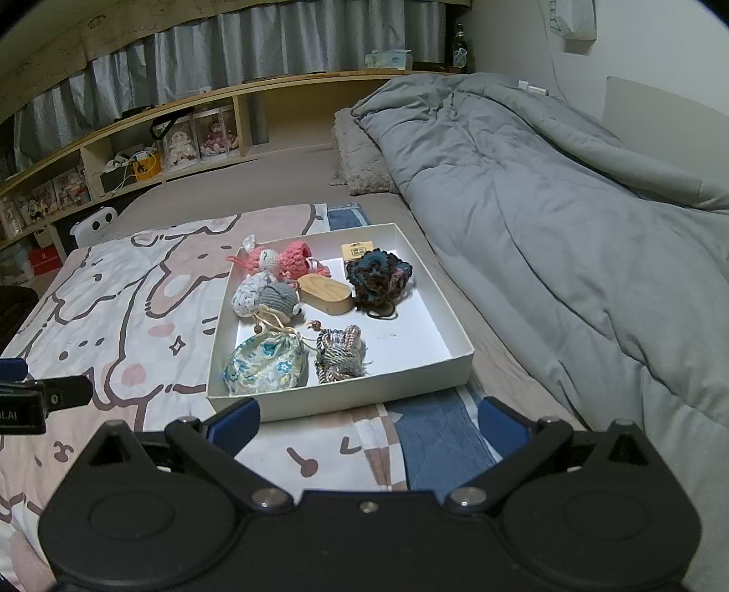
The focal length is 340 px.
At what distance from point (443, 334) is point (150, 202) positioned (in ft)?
3.349

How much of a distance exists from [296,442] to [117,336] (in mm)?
353

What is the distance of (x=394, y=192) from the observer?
33.53 inches

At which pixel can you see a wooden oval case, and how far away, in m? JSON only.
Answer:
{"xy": [330, 293], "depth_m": 0.438}

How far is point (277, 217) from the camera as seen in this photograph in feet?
2.206

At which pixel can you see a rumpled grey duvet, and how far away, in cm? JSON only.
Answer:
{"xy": [569, 218], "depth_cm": 37.1}

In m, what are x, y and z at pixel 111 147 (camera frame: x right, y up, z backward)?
(-1.170, 0.753, -1.037)

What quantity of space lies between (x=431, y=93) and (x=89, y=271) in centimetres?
95.9

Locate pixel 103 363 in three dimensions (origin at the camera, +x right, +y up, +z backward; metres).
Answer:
(-0.386, -0.069, -0.368)

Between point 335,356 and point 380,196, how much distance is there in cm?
60.4

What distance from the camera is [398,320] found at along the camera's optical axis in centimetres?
42.7

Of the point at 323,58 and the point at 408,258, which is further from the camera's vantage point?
the point at 323,58

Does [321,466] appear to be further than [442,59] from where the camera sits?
No

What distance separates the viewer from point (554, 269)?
0.359 meters

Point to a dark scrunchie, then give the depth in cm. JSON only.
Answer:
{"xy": [377, 273], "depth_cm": 42.6}

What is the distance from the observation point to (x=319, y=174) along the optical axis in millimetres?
959

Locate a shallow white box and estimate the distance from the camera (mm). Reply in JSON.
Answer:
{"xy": [346, 396], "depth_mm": 311}

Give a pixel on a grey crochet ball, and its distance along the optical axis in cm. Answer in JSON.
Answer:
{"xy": [278, 296], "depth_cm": 40.2}

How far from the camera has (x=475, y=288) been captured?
47.4 centimetres

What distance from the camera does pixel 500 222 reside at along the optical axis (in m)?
0.474

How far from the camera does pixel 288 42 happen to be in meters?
1.039

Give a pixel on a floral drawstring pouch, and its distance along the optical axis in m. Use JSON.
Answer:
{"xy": [264, 364], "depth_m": 0.344}

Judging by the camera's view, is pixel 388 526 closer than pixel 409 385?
Yes
